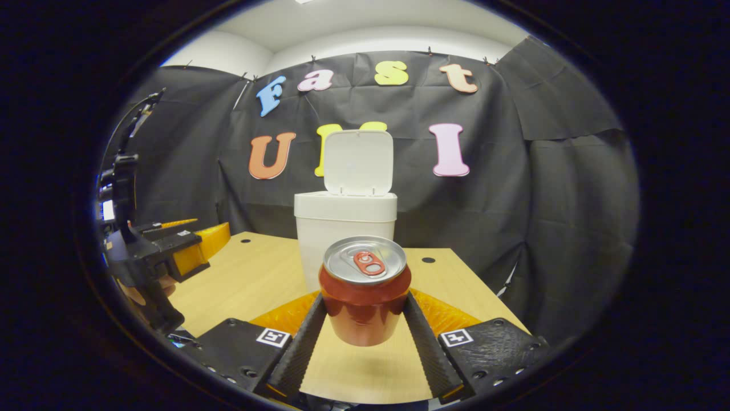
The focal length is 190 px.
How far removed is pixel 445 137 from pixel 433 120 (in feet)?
0.371

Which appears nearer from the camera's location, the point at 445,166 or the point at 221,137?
the point at 445,166

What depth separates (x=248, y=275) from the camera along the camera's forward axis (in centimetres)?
45.4

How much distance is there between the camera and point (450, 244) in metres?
0.770

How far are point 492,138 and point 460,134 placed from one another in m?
0.175

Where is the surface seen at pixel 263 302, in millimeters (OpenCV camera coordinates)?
(-255, 255, 341)

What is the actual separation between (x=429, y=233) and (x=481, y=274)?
39.1cm

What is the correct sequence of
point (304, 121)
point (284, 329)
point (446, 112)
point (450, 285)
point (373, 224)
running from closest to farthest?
point (284, 329) < point (373, 224) < point (450, 285) < point (446, 112) < point (304, 121)

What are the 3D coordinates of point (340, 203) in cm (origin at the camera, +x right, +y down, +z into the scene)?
(-4.4, -1.6, 31.1)

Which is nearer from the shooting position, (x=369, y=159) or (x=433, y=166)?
(x=369, y=159)

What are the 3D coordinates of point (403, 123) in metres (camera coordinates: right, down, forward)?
(0.175, -0.469, 0.745)

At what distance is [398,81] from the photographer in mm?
717

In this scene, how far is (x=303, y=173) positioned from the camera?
84.1 cm

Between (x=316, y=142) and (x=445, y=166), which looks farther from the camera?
(x=316, y=142)

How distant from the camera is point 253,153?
0.860m

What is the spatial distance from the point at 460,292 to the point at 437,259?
0.253 metres

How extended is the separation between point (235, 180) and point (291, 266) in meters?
0.743

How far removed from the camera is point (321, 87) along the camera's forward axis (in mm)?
781

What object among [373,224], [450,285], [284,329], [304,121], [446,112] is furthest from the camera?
[304,121]

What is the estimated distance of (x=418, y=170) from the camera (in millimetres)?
745

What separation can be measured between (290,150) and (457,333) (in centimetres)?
99.4

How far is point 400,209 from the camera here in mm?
779

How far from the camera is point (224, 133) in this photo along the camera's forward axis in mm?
819
